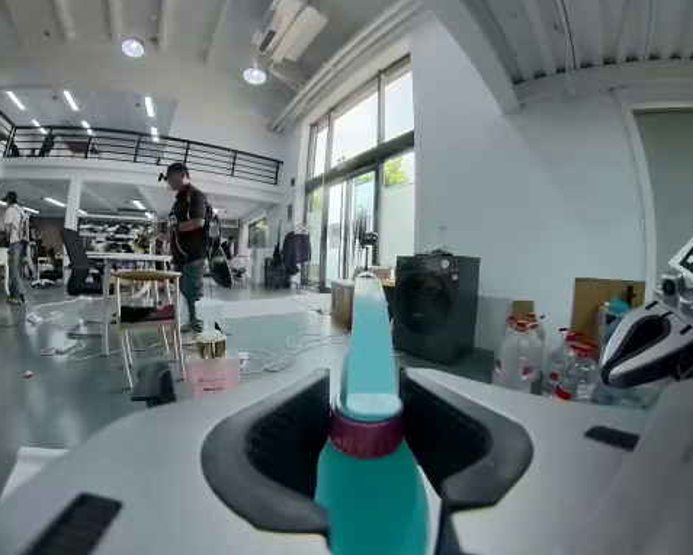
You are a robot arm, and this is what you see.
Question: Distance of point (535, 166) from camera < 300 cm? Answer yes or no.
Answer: yes

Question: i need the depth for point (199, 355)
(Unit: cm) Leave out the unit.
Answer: 26

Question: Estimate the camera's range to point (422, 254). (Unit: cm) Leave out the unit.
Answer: 183

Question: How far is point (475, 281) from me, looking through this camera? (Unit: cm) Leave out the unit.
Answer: 176

